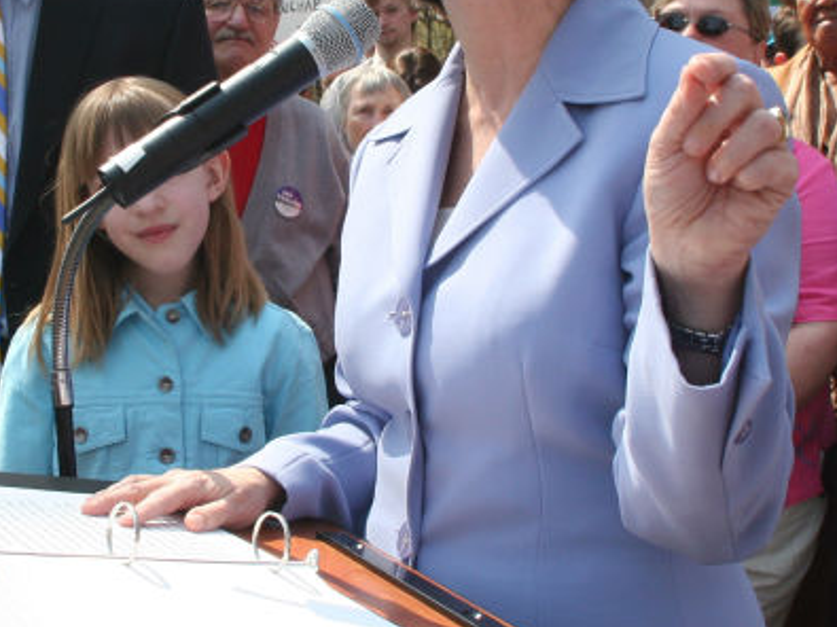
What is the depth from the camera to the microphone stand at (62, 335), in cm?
153.5
